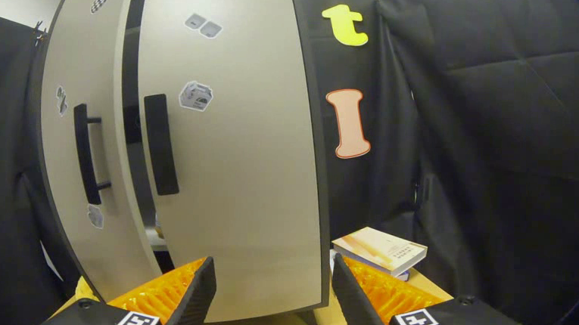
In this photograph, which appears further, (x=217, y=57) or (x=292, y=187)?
(x=292, y=187)

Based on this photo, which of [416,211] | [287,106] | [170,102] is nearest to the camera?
[170,102]

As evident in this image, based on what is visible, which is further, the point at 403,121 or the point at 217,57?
the point at 403,121

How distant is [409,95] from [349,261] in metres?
1.044

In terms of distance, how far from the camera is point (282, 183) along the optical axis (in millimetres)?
332

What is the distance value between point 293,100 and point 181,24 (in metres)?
0.202

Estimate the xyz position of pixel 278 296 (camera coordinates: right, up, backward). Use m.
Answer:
(-0.016, -0.264, -0.359)

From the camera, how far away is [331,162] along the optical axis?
3.002ft

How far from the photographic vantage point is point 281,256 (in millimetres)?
347

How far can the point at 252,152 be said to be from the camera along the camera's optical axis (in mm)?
311

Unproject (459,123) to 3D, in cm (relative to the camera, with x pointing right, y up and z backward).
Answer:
(62.1, 15.6, -71.2)

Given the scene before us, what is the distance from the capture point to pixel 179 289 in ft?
0.323

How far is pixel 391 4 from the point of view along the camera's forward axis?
869mm

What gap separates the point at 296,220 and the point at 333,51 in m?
0.855

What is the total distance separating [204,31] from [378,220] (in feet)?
3.373

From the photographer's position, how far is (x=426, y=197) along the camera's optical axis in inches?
36.66

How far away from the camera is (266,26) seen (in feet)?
0.974

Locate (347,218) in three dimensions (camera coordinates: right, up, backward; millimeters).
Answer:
(242, -260, -954)

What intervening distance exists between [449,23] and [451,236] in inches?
37.24

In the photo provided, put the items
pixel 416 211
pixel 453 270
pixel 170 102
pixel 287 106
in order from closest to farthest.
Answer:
pixel 170 102, pixel 287 106, pixel 453 270, pixel 416 211

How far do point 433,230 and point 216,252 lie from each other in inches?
36.91

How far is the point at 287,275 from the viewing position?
357mm

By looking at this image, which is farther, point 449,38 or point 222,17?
point 449,38
